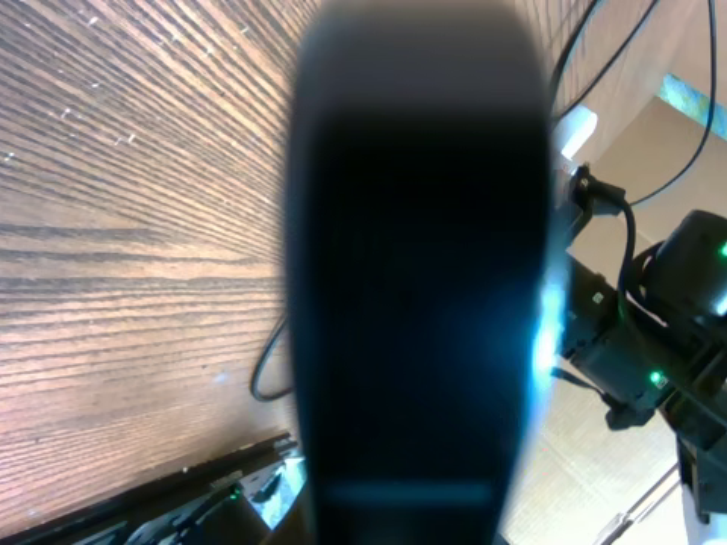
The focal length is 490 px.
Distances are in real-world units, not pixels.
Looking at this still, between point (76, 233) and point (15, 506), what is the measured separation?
18.1 centimetres

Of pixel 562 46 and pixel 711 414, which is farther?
pixel 562 46

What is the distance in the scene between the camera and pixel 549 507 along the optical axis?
0.84 meters

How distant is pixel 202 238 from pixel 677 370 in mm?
269

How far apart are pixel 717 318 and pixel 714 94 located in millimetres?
655

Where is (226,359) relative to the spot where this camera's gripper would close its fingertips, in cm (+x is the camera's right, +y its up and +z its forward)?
(-9.3, -2.2, 22.9)

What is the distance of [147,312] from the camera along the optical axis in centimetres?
23.1

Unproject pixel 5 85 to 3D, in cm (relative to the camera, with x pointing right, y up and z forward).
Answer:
(-8.9, 4.7, 12.7)

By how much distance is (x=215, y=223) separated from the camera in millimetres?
222

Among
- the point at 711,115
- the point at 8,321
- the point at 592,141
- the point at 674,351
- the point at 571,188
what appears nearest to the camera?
the point at 8,321

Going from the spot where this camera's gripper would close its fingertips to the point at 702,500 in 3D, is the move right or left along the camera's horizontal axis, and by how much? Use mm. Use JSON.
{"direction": "right", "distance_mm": 187}

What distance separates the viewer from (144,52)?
146 mm

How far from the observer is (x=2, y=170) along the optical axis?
141 mm

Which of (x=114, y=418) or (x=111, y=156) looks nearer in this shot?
(x=111, y=156)

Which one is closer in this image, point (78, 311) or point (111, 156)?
point (111, 156)

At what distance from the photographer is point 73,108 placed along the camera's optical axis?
14.3cm

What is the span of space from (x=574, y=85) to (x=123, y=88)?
42.6 cm

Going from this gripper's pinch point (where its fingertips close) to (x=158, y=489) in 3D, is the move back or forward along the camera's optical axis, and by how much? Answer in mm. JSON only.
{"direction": "back", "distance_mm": 23}

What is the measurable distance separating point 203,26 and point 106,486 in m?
0.30

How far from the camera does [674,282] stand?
281mm

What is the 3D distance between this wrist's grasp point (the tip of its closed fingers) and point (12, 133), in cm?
12.8

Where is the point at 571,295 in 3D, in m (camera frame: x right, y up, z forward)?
(0.129, -0.015, 0.296)

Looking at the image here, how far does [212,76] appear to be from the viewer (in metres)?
0.17

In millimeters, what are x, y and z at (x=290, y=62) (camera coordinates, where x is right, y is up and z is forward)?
(-28, 79, 188)

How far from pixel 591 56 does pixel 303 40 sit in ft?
1.15

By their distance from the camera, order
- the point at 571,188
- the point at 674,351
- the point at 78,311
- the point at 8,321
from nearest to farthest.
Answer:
the point at 8,321 < the point at 78,311 < the point at 674,351 < the point at 571,188

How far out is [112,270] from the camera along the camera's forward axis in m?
0.20
